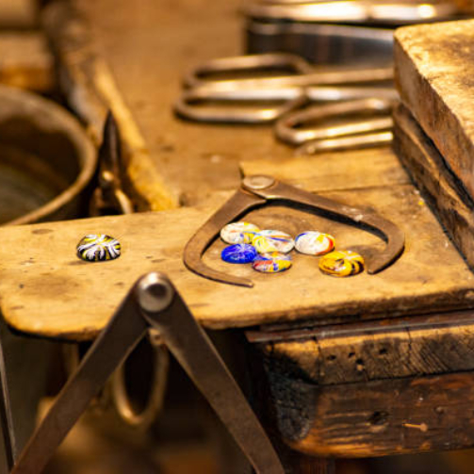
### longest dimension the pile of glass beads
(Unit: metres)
Somewhere around 0.075 metres.

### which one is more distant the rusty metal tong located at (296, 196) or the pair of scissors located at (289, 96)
The pair of scissors, I'd say.

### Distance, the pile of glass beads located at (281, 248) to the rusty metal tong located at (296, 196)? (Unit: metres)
Estimated: 0.057 metres.

